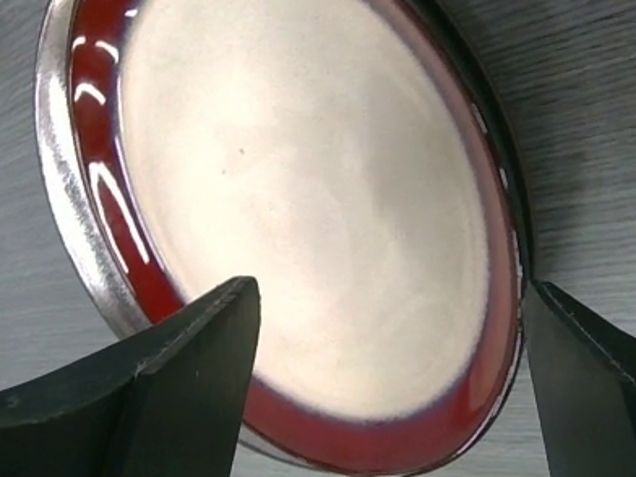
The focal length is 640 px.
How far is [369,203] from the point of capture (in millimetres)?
206

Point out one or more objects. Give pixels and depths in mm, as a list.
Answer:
- dark-red-rimmed plate (309,174): 218 mm

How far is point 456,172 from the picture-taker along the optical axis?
17.2cm

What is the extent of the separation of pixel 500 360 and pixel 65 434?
132mm

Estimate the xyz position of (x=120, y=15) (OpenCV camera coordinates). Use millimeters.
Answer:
(-69, -79, 231)

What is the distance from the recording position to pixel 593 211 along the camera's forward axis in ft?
0.625

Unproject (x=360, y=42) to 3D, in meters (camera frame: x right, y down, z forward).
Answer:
(0.012, -0.054, 0.175)

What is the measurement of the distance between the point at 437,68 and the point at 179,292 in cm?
17.1

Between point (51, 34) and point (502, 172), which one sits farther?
point (51, 34)

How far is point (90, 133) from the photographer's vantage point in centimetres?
26.9

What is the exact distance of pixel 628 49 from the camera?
0.547 feet

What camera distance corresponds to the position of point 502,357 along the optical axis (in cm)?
17.5

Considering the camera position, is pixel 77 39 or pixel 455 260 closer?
pixel 455 260

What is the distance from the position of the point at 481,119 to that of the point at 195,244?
15.1 cm

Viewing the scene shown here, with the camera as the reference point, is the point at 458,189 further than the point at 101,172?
No

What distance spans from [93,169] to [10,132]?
110 millimetres

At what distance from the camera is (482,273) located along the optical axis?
0.582 feet

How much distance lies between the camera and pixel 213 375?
118 millimetres
